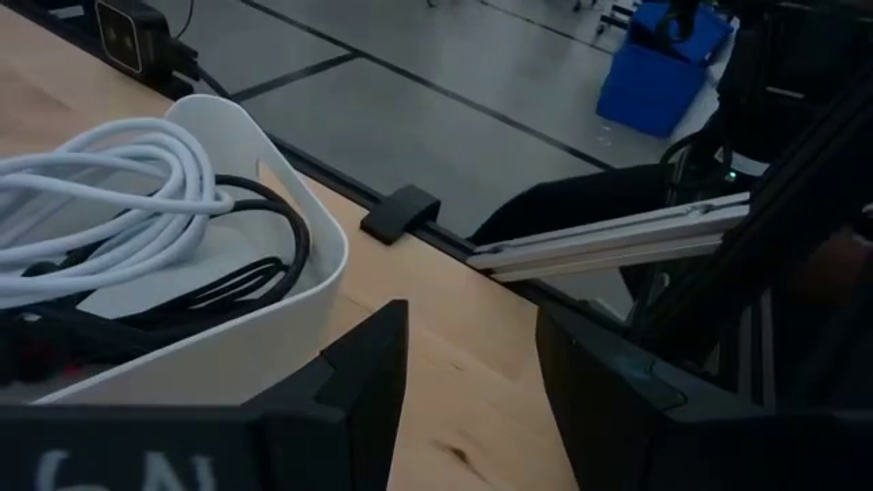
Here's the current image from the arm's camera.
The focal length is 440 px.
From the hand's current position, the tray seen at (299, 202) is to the left.
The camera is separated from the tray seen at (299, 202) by 19 cm.
